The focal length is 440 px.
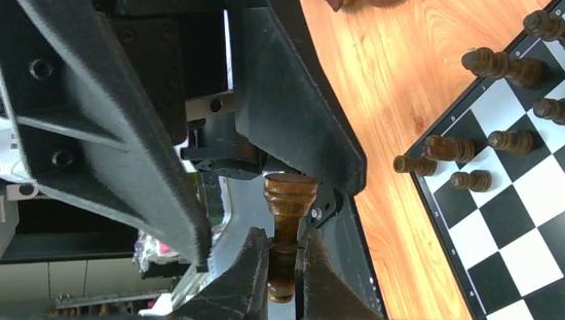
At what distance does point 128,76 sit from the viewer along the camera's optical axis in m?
0.12

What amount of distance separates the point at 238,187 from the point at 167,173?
0.65 m

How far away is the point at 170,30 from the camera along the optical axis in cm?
16.6

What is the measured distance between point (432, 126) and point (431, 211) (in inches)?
2.61

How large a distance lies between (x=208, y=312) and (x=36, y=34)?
101 mm

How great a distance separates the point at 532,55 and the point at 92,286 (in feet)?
12.51

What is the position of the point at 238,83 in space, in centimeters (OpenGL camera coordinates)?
(-1.7, 3.0, -17.8)

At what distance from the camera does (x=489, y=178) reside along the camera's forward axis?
287mm

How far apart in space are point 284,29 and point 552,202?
19.6cm

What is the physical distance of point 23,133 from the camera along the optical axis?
5.58 inches

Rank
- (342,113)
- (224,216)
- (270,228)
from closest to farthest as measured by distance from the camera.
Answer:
1. (342,113)
2. (270,228)
3. (224,216)

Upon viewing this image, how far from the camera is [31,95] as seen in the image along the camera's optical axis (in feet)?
0.45

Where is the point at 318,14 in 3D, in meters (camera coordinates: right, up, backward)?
(0.045, 0.176, -0.545)

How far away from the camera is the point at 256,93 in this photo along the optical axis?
16.9 cm

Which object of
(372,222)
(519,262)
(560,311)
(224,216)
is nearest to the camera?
(560,311)

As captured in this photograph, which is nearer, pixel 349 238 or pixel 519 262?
pixel 519 262

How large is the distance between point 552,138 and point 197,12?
8.23 inches

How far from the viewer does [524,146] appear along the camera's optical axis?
0.26m

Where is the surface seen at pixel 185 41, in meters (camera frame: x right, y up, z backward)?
(-0.037, 0.045, -0.174)

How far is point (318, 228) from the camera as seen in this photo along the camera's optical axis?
509 millimetres

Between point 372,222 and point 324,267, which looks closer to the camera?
point 324,267

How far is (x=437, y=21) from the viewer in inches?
14.30

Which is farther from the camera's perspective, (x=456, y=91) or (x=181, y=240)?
(x=456, y=91)
